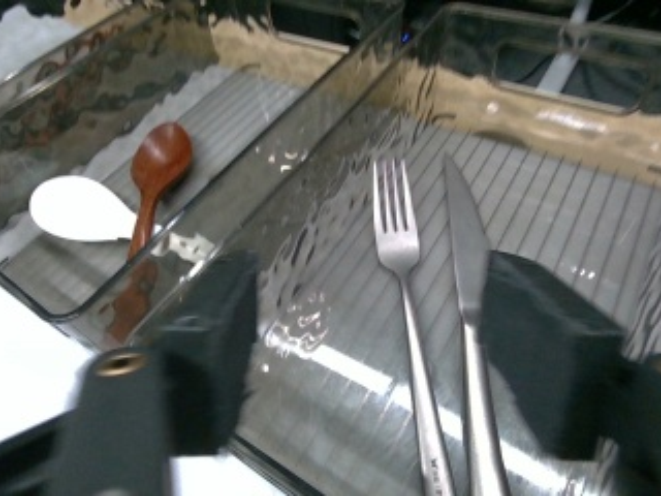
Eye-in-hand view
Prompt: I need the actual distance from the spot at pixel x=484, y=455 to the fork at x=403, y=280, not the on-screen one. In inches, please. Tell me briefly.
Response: 3.5 in

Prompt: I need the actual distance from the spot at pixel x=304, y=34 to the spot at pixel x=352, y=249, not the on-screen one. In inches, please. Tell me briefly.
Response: 7.3 in

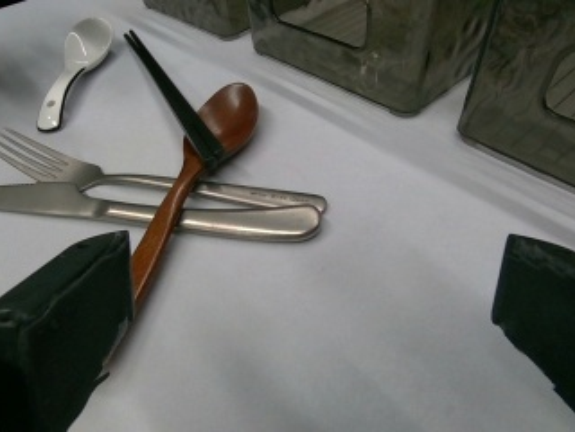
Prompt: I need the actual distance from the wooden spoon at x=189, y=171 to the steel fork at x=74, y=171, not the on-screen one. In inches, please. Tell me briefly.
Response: 3.0 in

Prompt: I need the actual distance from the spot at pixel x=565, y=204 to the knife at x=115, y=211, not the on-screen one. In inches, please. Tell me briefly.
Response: 8.3 in

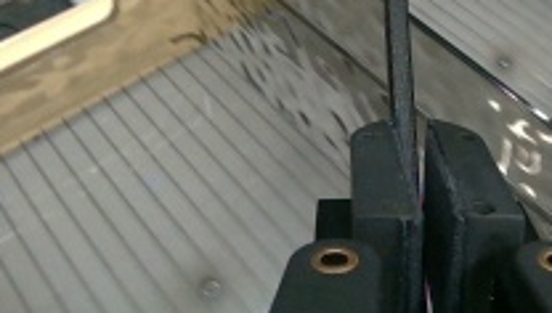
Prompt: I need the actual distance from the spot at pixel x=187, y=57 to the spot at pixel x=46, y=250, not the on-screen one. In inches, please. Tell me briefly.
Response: 4.5 in

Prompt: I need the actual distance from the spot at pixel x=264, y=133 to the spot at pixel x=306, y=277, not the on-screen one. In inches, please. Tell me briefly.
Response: 8.1 in

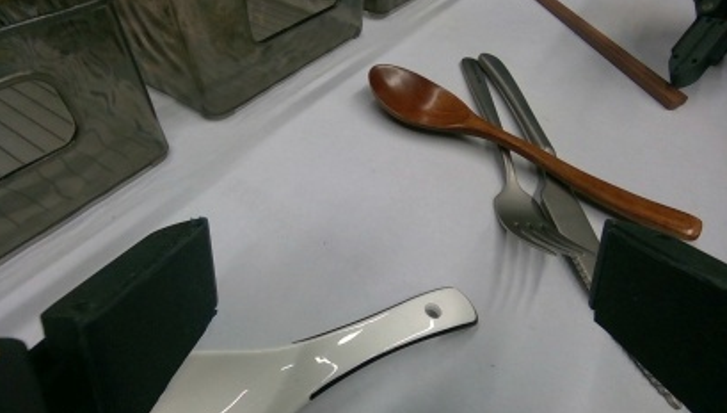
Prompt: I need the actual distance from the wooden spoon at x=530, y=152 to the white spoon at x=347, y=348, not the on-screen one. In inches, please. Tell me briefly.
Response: 5.3 in

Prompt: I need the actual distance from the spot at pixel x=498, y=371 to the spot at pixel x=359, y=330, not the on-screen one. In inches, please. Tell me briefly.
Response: 2.0 in

